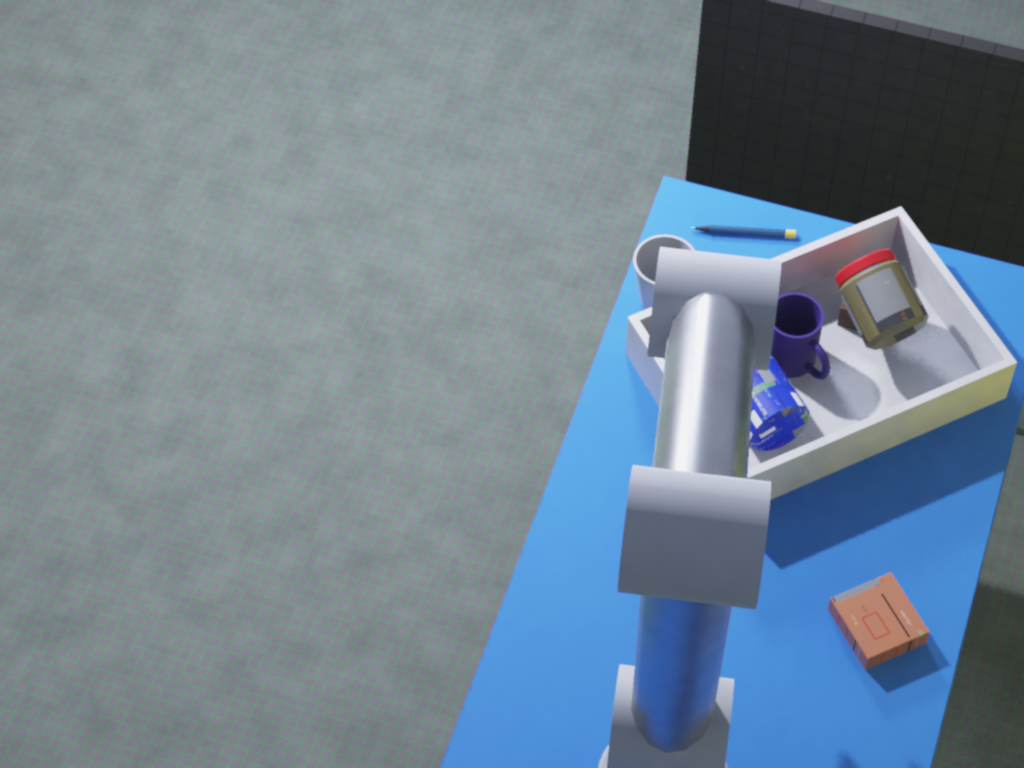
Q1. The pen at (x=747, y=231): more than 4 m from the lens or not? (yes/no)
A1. No.

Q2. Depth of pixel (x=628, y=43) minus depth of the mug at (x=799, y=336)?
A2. Depth difference is 1.22 m.

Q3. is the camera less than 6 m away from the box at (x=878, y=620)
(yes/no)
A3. Yes.

